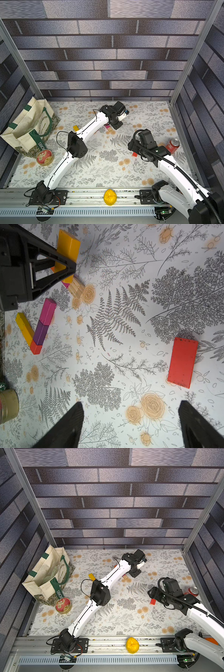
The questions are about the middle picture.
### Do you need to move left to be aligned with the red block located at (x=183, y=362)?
no

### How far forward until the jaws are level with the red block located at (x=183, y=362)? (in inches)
2.9 inches

